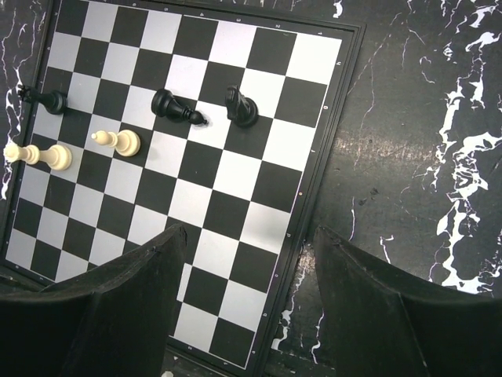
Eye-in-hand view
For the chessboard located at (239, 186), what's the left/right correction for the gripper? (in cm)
0.9 centimetres to the left
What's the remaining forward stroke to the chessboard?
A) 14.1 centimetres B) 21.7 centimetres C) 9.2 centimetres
C
